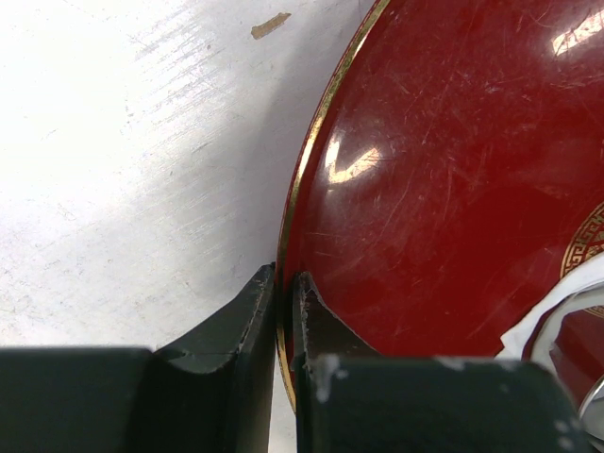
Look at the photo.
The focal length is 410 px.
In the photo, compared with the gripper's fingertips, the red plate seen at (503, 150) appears higher.
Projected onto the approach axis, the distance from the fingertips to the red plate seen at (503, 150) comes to 28 millimeters.
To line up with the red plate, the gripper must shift right.
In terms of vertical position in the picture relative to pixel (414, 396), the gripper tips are further up.
